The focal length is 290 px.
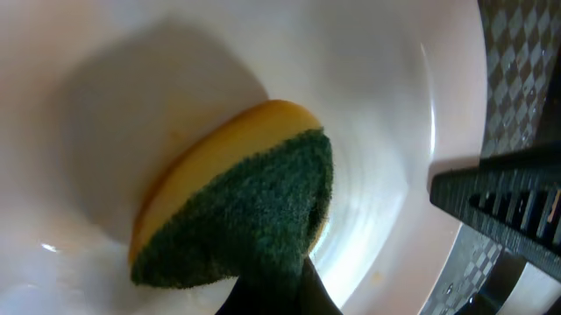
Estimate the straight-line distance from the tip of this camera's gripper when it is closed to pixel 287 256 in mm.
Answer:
23

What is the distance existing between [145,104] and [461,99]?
0.459 ft

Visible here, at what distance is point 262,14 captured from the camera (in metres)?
0.079

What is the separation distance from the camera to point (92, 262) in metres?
0.075

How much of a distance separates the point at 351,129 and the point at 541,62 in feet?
0.547

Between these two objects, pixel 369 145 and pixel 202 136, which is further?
pixel 369 145

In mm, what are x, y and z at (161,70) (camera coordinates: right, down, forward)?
(-30, -22, 71)

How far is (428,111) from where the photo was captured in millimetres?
131

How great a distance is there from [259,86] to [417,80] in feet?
0.247

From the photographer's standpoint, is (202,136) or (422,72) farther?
(422,72)

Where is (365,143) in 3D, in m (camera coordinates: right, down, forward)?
(0.035, -0.006, 0.118)

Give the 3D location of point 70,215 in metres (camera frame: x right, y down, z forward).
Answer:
(-0.052, 0.014, 0.070)

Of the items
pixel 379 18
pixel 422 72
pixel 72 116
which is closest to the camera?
pixel 72 116

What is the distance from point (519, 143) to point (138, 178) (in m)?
0.240

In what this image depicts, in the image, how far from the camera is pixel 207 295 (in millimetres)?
96

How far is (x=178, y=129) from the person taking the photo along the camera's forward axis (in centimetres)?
7.7

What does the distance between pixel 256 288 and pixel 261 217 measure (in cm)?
1.7

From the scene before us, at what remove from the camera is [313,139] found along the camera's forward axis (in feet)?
0.256

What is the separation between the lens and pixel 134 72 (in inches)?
2.68

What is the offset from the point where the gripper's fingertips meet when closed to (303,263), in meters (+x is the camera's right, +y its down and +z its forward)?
(0.007, -0.006, -0.020)

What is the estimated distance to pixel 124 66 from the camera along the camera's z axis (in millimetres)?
67

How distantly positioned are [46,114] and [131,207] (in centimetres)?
3.0

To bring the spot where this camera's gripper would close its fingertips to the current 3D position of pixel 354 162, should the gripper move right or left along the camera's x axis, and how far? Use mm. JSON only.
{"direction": "right", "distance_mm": 31}

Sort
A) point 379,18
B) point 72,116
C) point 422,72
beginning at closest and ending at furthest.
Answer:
point 72,116 → point 379,18 → point 422,72

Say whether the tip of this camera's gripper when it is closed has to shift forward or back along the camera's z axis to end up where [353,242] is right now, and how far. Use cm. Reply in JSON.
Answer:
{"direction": "forward", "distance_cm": 3.6}

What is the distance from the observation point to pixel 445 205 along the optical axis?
0.425 ft

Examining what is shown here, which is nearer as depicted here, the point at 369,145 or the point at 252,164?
the point at 252,164
